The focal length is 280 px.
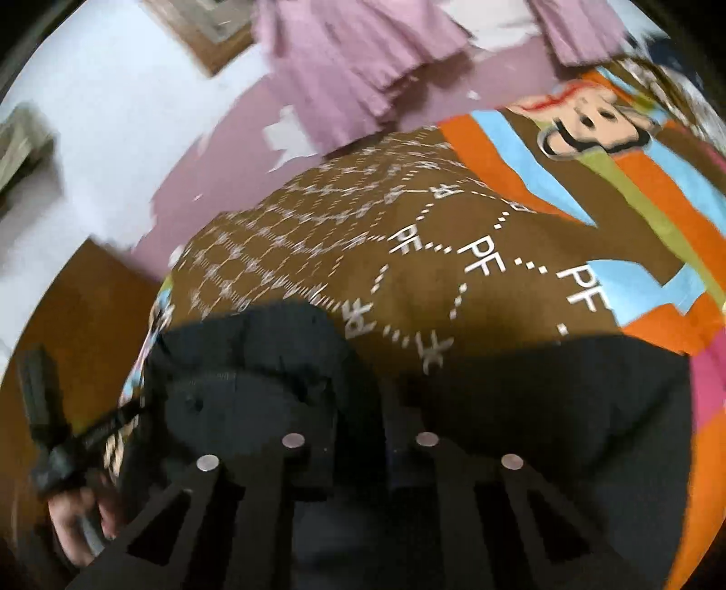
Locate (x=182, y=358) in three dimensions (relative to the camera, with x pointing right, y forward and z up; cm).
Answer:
(-18.7, 25.1, -4.6)

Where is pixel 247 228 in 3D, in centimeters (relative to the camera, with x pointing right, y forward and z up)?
(-26.5, 60.4, 20.9)

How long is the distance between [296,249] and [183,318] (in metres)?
0.317

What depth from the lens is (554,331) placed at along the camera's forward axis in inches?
5.01

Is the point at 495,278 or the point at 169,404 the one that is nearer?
the point at 495,278

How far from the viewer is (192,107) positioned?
54.4cm

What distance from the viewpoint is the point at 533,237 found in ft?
0.513

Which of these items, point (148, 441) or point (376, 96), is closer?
point (148, 441)

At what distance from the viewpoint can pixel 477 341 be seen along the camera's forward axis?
0.157 metres

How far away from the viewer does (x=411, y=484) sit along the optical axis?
62 mm

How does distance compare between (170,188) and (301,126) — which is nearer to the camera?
(301,126)

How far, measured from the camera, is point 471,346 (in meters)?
0.159

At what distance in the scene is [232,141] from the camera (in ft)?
2.155

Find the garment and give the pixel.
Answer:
(521,408)

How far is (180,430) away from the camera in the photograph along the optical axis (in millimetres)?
184

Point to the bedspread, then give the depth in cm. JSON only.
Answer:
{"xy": [453, 282], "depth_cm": 18.0}

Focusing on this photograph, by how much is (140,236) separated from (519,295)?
1.312 m

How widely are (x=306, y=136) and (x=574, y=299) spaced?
0.784 metres

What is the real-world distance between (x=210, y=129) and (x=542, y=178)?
2.817 ft
